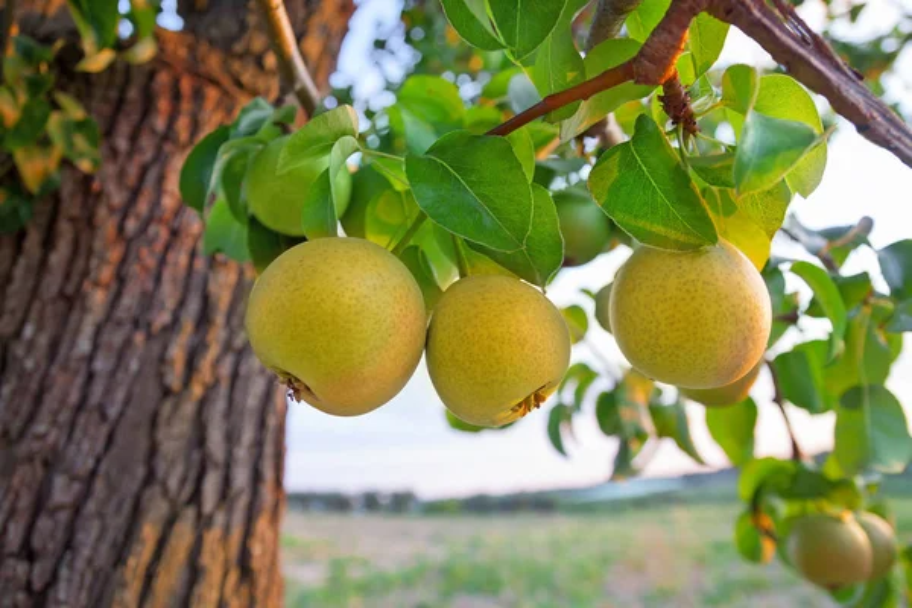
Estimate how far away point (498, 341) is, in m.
0.193
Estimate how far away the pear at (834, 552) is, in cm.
40.9
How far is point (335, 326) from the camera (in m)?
0.182
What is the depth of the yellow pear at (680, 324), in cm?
19.1
